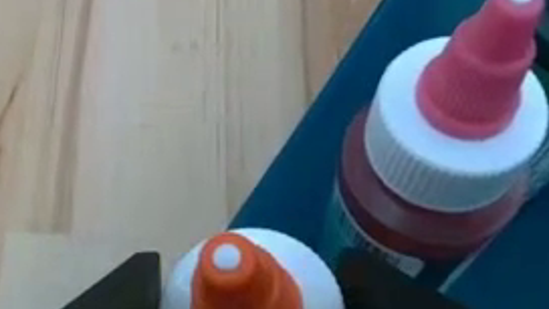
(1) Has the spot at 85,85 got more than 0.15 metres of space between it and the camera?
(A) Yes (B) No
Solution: A
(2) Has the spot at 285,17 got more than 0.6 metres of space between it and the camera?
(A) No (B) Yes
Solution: A
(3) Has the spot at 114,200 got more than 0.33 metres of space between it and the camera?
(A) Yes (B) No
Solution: B
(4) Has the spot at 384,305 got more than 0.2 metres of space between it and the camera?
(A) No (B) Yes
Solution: A
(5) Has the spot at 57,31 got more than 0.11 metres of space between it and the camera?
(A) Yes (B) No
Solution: A
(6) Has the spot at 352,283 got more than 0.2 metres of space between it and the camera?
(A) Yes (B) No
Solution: B
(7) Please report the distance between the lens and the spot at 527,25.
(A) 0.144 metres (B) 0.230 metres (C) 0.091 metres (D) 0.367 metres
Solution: C
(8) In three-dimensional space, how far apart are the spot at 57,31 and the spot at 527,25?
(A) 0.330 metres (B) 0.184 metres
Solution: B
